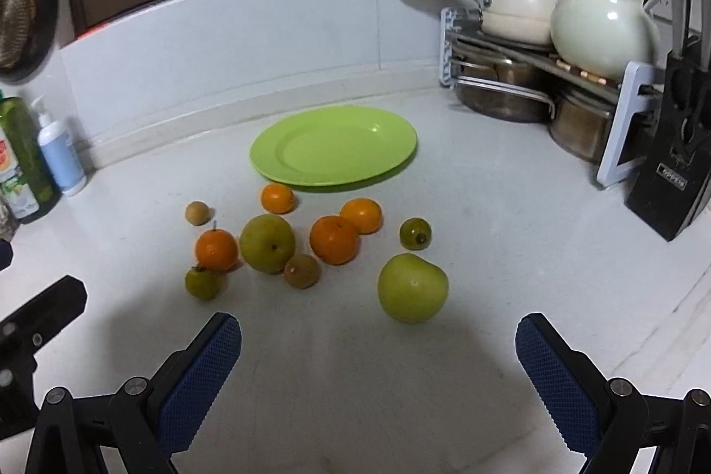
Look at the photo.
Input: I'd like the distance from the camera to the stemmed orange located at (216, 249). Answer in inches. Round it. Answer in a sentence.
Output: The stemmed orange located at (216, 249) is at a depth of 10 inches.
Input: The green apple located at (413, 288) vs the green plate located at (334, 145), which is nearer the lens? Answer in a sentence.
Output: Of the green apple located at (413, 288) and the green plate located at (334, 145), the shallower in depth is the green apple.
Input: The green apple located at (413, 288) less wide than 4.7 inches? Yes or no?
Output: yes
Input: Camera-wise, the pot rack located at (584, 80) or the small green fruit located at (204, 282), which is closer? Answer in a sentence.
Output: Of the pot rack located at (584, 80) and the small green fruit located at (204, 282), nearest the camera position is the small green fruit.
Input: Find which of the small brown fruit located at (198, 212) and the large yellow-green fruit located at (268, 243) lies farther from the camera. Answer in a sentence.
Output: Comparing the small brown fruit located at (198, 212) with the large yellow-green fruit located at (268, 243), the object at greater depth is the small brown fruit.
